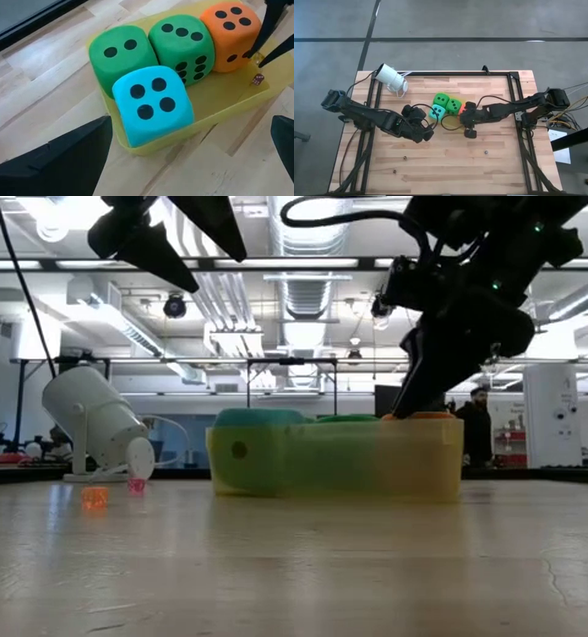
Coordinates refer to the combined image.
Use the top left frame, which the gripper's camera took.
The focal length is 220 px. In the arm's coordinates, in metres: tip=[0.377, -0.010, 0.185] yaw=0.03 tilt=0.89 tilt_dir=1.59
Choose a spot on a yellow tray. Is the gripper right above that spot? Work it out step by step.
Yellow tray: pixel (274, 86)
Going straight down, the gripper lands at: (178, 181)
Error right in the picture ≈ 0.154 m
Error up in the picture ≈ 0.138 m
Picture right, in the arm's axes = (cos(yaw), sin(yaw)) = (cos(0.03), sin(0.03)) = (1.000, 0.030)
Picture up, in the arm's axes = (-sin(yaw), cos(yaw)) = (-0.030, 1.000)
Move = error right × picture right + error up × picture up = 0.154 × (1.000, 0.030) + 0.138 × (-0.030, 1.000) = (0.150, 0.143) m
Goal = tip + move = (0.377, -0.010) + (0.150, 0.143) = (0.527, 0.133) m
Distance to move = √(0.150² + 0.143²) = 0.207 m
Lined up (within 0.02 m)? 0.207 ≥ 0.02, so no
